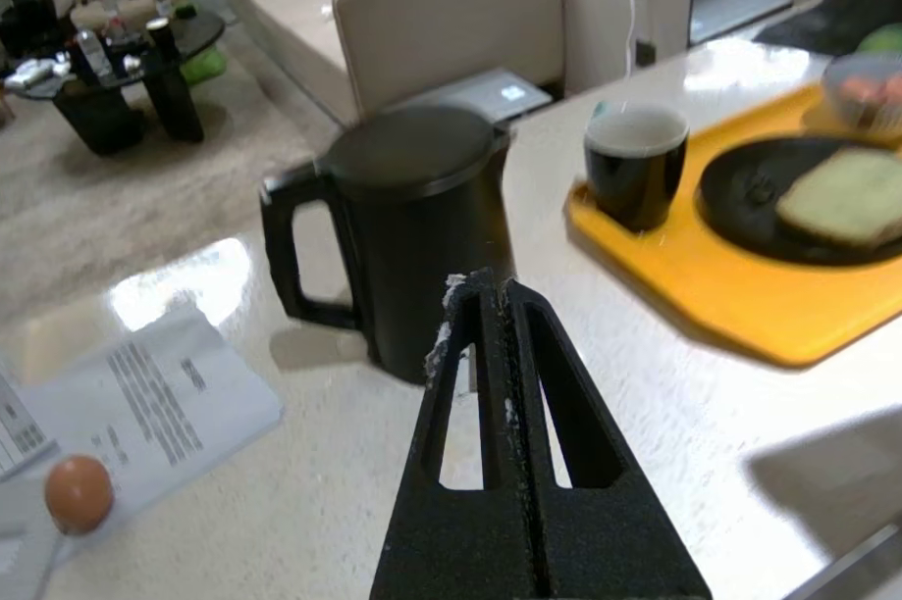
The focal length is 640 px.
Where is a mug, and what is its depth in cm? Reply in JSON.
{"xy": [637, 130], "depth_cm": 60.7}
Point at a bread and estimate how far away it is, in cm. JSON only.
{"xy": [873, 192], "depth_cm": 55.7}
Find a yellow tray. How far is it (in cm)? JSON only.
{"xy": [789, 310], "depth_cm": 52.7}
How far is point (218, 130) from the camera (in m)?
2.877
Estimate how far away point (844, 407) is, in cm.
45.4
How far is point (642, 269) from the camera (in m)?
0.545
